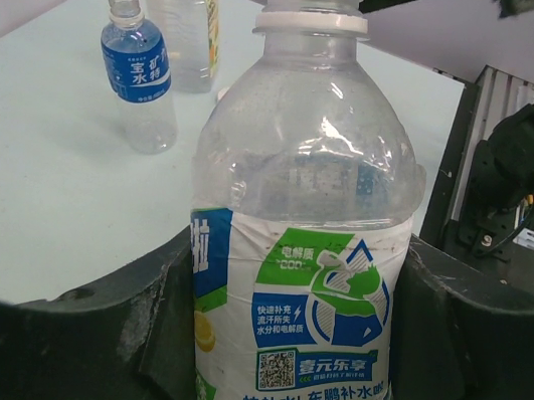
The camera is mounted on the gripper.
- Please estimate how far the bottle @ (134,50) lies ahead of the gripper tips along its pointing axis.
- 10.5 inches
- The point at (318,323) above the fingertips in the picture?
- no
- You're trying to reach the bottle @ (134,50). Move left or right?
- left
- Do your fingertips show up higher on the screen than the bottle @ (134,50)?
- no
